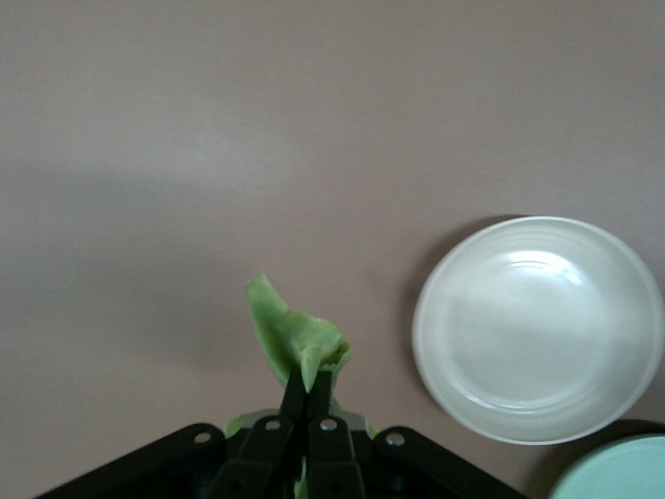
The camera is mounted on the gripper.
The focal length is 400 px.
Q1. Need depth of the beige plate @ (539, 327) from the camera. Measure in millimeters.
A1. 347 millimeters

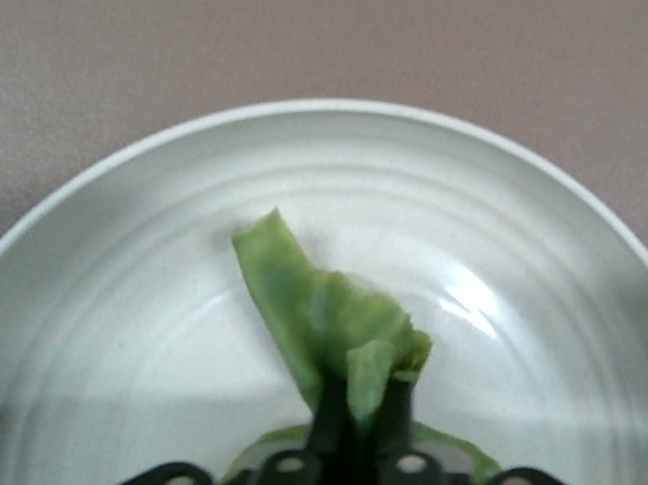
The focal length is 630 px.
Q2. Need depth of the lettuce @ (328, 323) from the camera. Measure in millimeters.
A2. 157 millimeters

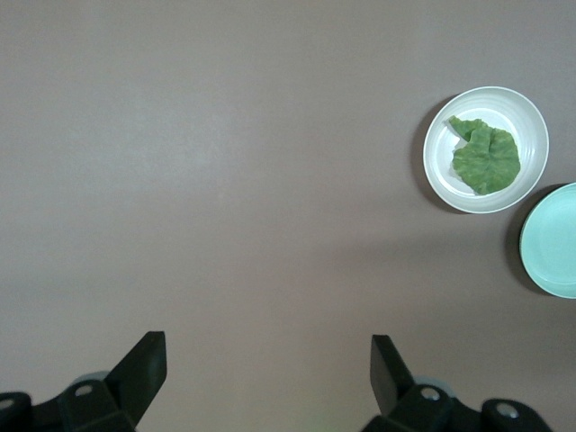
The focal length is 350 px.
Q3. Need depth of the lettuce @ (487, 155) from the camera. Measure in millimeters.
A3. 555 millimeters

